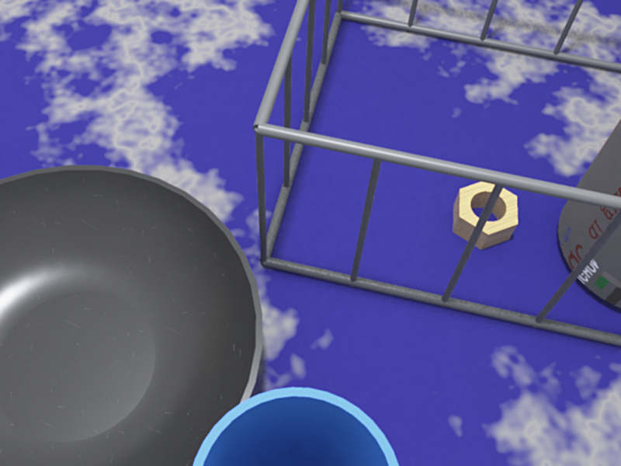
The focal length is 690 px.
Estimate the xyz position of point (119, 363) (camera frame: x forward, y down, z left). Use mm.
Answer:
(345, 65, 95)

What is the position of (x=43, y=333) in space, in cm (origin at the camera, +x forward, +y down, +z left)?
(35.1, 5.1, 13.5)

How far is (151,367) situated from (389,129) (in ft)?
0.669

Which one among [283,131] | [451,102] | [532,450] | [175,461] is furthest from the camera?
[451,102]

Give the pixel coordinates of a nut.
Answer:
[500,211]

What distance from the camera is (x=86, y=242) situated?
370 millimetres

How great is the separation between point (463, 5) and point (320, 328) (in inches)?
10.62

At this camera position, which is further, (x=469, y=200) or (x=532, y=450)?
(x=469, y=200)

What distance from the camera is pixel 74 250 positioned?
1.211ft

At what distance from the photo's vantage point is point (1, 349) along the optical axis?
1.134 ft

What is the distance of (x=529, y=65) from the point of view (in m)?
0.466

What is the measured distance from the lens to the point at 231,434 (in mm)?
233

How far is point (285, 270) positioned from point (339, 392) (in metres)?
0.074

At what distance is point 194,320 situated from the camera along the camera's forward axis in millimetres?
351

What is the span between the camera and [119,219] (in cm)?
36.8

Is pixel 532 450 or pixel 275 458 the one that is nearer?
pixel 275 458

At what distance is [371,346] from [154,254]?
124mm

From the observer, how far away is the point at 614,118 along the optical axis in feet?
1.459
